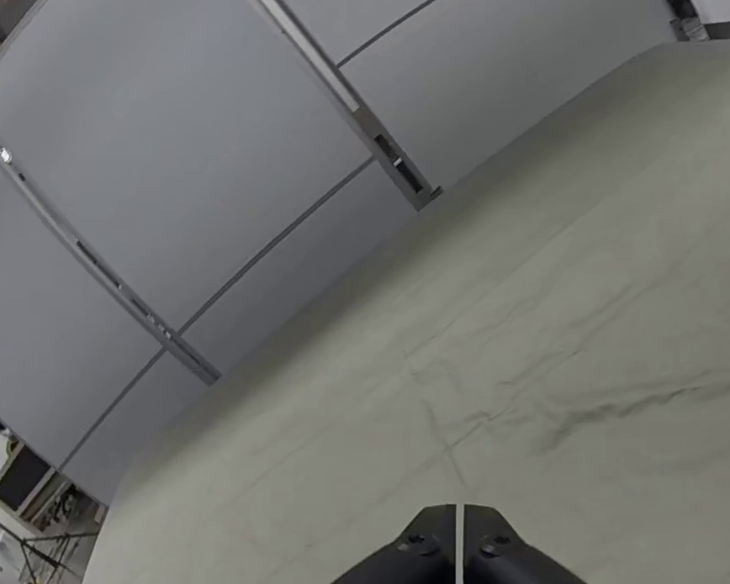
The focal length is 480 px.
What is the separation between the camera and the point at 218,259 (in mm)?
1593

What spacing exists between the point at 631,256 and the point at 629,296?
0.07 metres

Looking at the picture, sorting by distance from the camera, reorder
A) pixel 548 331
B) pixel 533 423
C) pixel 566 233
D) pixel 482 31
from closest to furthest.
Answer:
pixel 533 423 < pixel 548 331 < pixel 566 233 < pixel 482 31

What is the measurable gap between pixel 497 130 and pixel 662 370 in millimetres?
1293

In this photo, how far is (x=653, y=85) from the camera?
82.5 cm

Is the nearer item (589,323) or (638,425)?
(638,425)

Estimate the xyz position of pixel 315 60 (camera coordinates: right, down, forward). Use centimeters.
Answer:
(-17.5, -71.4, 138.8)

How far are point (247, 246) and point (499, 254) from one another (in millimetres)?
1063

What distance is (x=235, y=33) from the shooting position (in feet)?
4.41

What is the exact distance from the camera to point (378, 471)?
0.54 m

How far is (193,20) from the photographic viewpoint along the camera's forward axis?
1.32m

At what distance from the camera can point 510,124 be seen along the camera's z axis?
1484 mm

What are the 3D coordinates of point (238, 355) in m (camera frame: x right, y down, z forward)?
(-0.469, 0.227, 1.722)

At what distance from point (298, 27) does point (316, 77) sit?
0.17 metres

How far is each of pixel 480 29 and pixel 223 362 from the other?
57.07 inches

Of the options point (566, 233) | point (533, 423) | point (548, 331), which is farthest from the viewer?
point (566, 233)

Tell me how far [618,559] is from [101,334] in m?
1.80

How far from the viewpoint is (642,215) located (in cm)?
53.6

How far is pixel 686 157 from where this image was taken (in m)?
0.56

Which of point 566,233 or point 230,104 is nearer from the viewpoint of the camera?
point 566,233

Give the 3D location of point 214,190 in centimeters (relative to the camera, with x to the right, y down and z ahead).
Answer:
(-49.6, -32.9, 151.2)

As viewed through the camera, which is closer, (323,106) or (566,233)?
(566,233)

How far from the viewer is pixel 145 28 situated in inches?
51.53
